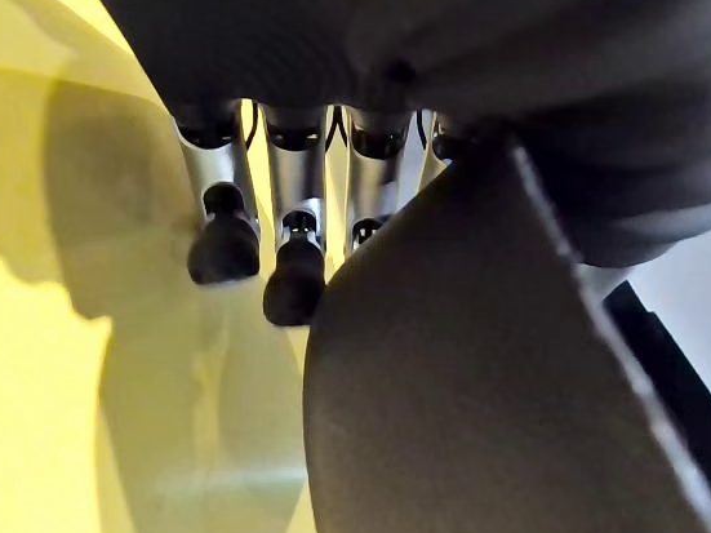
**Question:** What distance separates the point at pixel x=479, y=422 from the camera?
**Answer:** about 5.5cm

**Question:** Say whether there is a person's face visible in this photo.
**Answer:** No, no face is visible.

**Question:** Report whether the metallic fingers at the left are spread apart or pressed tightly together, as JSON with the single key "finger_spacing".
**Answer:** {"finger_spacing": "spread apart"}

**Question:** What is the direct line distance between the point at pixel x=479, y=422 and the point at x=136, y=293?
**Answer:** about 8.9cm

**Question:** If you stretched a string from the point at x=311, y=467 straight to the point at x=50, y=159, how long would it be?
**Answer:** about 9.1cm

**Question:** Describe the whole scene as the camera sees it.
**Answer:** A robotic hand with silvery finger segments and black tips hangs from a dark palm at the top of the view. A large, dark, smooth shape fills much of the lower right, and behind it all is a bright yellow surface with shadows falling across it.

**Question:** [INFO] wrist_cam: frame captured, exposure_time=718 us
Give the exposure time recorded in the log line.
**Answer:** 718 us

